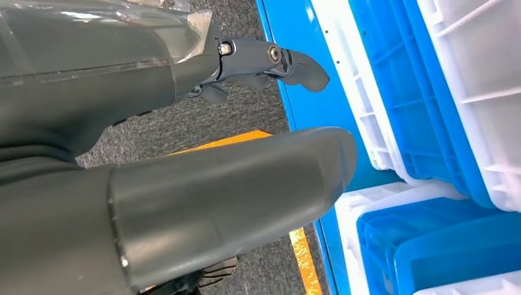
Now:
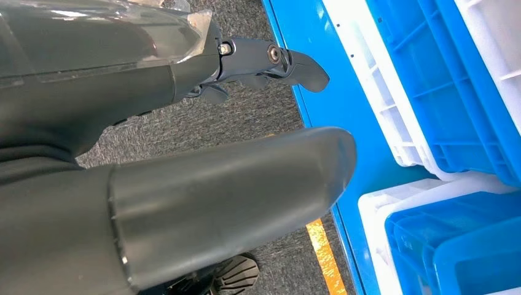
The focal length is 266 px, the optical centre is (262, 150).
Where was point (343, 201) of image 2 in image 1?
hidden
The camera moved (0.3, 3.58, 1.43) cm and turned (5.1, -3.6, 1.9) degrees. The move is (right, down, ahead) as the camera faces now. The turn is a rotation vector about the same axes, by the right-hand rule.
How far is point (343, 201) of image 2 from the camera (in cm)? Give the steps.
Same point in image 1: hidden, so can't triangulate
Estimated depth ≈ 39.2 cm
